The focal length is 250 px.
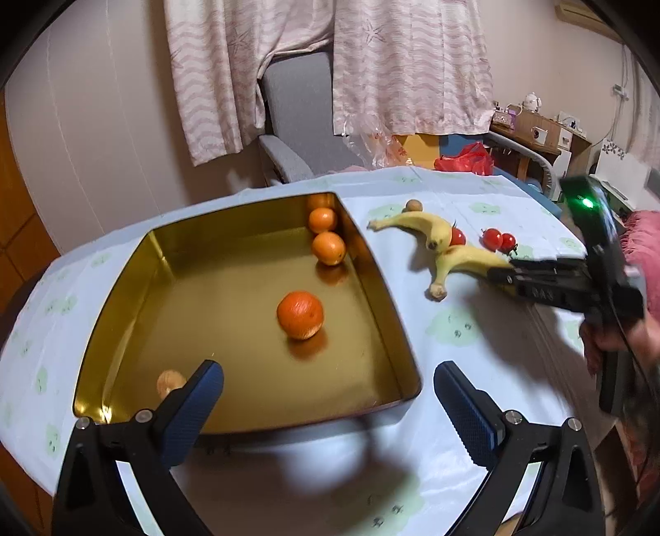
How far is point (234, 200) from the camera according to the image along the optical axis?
0.44 metres

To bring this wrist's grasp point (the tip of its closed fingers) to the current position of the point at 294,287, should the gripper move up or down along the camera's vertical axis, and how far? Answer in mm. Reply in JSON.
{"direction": "up", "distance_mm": 34}

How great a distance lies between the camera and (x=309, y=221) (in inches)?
12.62

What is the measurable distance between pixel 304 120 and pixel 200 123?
418 millimetres

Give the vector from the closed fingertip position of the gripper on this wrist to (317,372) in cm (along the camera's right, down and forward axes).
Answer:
(-0.7, 3.5, 6.8)

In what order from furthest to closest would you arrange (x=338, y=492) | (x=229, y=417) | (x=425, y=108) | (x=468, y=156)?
(x=425, y=108) → (x=468, y=156) → (x=229, y=417) → (x=338, y=492)

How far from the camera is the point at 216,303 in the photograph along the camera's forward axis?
0.844 feet

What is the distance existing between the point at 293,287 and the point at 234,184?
3.737 ft

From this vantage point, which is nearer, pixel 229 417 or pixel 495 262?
pixel 229 417

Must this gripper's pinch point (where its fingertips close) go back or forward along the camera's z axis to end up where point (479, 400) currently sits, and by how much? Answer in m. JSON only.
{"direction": "back", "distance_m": 0.059}

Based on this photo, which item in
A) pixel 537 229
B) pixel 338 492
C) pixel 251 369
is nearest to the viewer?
pixel 338 492

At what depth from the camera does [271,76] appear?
0.70 m

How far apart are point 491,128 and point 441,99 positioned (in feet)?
1.83

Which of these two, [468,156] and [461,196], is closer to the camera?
[461,196]

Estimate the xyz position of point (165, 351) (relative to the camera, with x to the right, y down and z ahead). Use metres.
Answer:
(-0.165, 0.065, 0.214)

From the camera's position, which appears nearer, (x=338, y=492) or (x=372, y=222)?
(x=338, y=492)

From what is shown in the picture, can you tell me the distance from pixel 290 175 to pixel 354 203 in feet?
0.79

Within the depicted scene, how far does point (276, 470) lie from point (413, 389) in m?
0.11

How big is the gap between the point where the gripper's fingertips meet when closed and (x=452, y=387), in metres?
0.07

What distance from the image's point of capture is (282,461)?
0.15m

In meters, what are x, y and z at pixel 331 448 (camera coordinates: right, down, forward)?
(0.003, 0.115, 0.153)

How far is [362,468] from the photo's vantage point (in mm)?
141

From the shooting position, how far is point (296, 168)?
568 millimetres

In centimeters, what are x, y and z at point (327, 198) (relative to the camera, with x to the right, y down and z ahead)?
(0.0, -11.8, 32.3)

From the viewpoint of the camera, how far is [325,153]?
91.6 cm

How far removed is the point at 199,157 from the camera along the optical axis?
83.7cm

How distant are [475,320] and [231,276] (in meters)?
0.28
